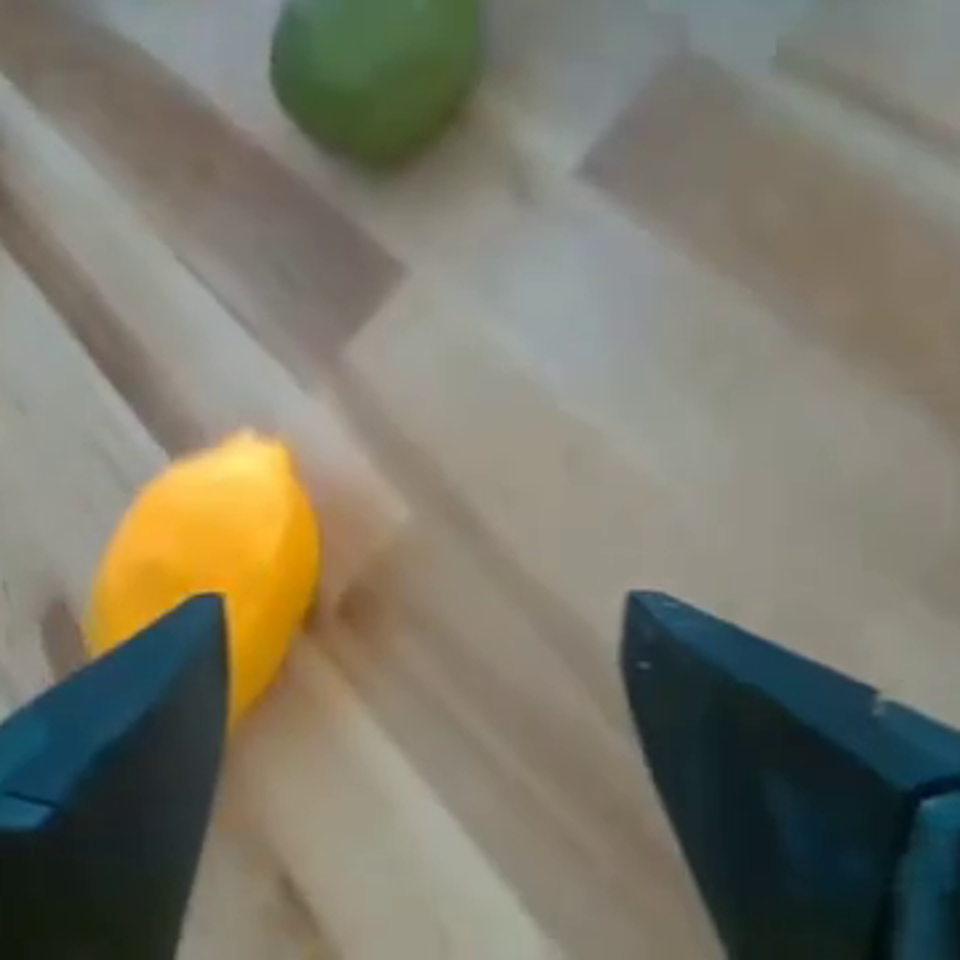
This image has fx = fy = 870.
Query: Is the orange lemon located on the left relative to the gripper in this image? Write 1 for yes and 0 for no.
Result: 1
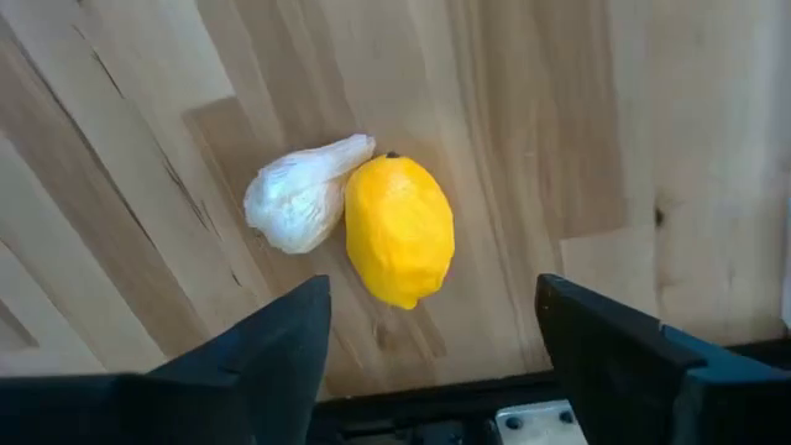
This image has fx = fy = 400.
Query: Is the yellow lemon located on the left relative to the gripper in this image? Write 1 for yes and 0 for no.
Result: 1
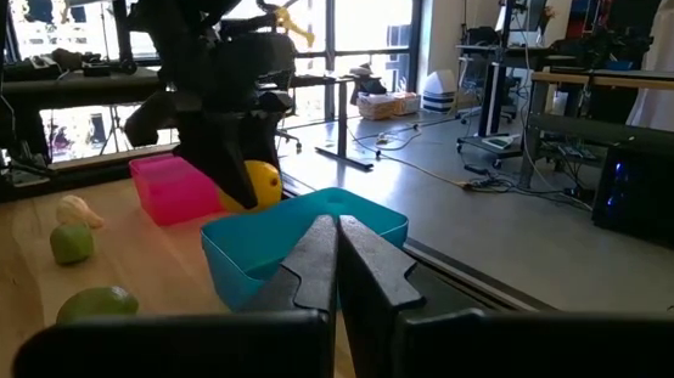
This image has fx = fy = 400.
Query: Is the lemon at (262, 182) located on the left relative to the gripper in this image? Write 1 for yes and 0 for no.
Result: 1
